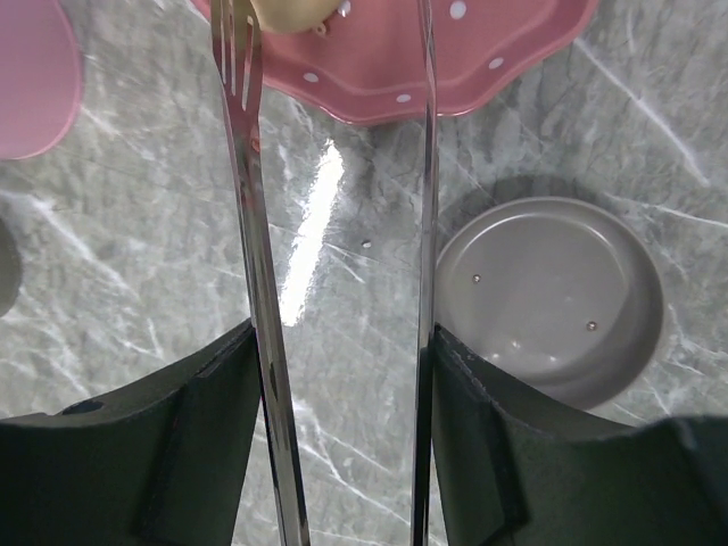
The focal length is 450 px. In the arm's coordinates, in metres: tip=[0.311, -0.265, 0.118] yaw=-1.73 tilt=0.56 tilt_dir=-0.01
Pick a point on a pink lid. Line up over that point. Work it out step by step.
Pink lid: at (39, 48)
Where the gripper would land: (371, 246)
Error right in the image ~ -0.155 m
Error up in the image ~ 0.098 m
Image right, in the arm's axes = (cos(yaw), sin(yaw)) = (cos(-1.73), sin(-1.73)) = (-0.159, -0.987)
Image up, in the arm's axes = (-sin(yaw), cos(yaw)) = (0.987, -0.159)
Move = error right * image right + error up * image up = -0.155 * (-0.159, -0.987) + 0.098 * (0.987, -0.159) = (0.121, 0.137) m
Goal = tip + move = (0.311, -0.265) + (0.121, 0.137) = (0.432, -0.128) m
Distance to move = sqrt(0.121**2 + 0.137**2) = 0.183 m
Lined up before moving (within 0.02 m)? 0.183 >= 0.02, so no
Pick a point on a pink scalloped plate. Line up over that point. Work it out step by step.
Pink scalloped plate: at (360, 71)
Where the gripper would land: (371, 246)
Error right in the image ~ -0.006 m
Error up in the image ~ 0.088 m
Image right, in the arm's axes = (cos(yaw), sin(yaw)) = (cos(-1.73), sin(-1.73)) = (-0.159, -0.987)
Image up, in the arm's axes = (-sin(yaw), cos(yaw)) = (0.987, -0.159)
Move = error right * image right + error up * image up = -0.006 * (-0.159, -0.987) + 0.088 * (0.987, -0.159) = (0.088, -0.008) m
Goal = tip + move = (0.311, -0.265) + (0.088, -0.008) = (0.399, -0.273) m
Distance to move = sqrt(0.088**2 + (-0.008)**2) = 0.088 m
Lined up before moving (within 0.02 m)? 0.088 >= 0.02, so no
